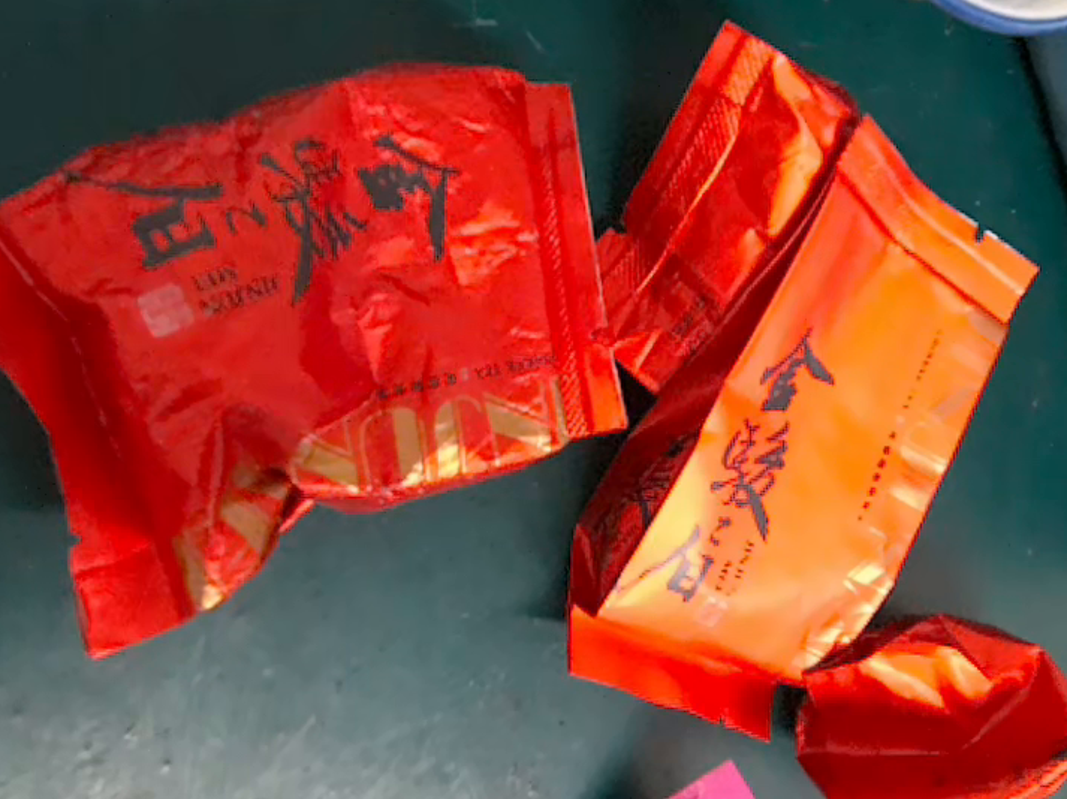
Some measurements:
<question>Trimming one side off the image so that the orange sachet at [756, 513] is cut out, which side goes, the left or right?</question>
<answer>right</answer>
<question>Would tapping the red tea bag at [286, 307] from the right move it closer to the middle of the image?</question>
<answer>no</answer>
